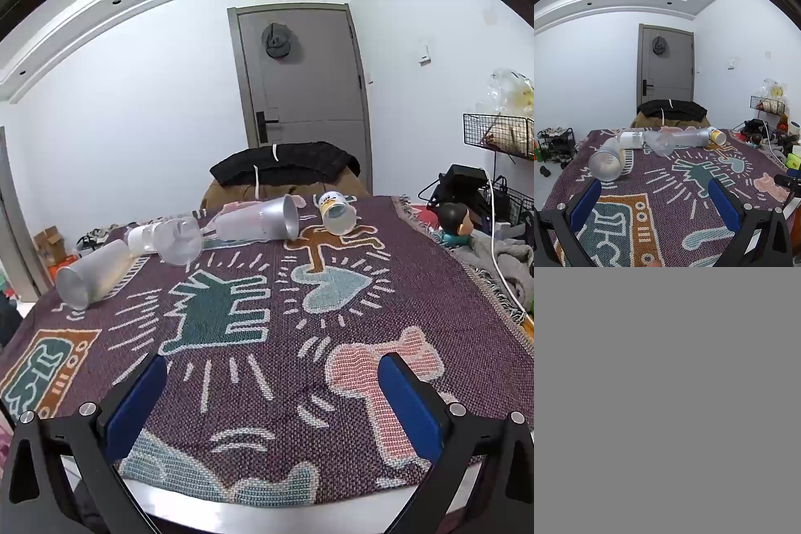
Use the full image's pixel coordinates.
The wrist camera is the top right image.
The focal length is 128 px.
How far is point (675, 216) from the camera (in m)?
0.217
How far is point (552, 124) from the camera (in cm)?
155.8
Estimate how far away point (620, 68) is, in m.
1.530
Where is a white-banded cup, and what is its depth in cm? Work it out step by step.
Location: (630, 140)
Endpoints: (619, 140), (643, 139)
Apparent size = √((643 - 619)² + (140 - 139)²) = 24 px
Real size ≈ 9.2 cm
Depth = focal length × real size / apparent size = 128 × 9.2 / 24 = 49.1 cm
